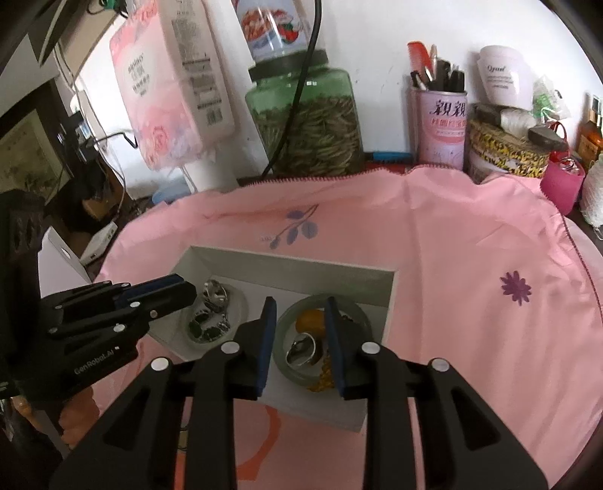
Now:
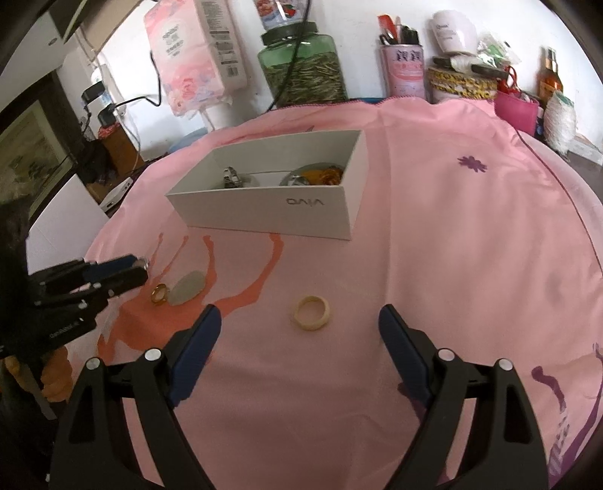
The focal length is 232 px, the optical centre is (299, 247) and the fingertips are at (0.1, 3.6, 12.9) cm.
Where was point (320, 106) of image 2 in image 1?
[329, 180]
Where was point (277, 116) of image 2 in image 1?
[273, 193]
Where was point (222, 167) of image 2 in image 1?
[203, 268]
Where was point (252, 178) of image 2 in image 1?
[240, 294]
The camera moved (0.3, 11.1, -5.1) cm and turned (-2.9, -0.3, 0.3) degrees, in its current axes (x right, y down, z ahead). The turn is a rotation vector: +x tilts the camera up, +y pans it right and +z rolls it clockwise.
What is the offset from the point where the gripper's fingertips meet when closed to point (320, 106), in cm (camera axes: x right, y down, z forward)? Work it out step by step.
Match in image 1: (329, 180)
Lens distortion: too large to triangulate
Estimated depth ≈ 26.9 cm
Right of the camera ≈ 2.8 cm
Down from the camera ≈ -18.9 cm
Offset = (right, down, depth) − fingertips = (2.8, -18.9, 26.9) − (0.1, 3.6, 12.9) = (2.7, -22.5, 14.0) cm
Between the fingers? no
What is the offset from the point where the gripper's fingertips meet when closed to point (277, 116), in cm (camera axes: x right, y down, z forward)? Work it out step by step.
Match in image 1: (273, 193)
Lens distortion: too large to triangulate
Estimated depth ≈ 28.1 cm
Right of the camera ≈ -3.0 cm
Down from the camera ≈ -17.9 cm
Offset = (right, down, depth) − fingertips = (-3.0, -17.9, 28.1) − (0.1, 3.6, 12.9) = (-3.1, -21.5, 15.2) cm
Between the fingers? no
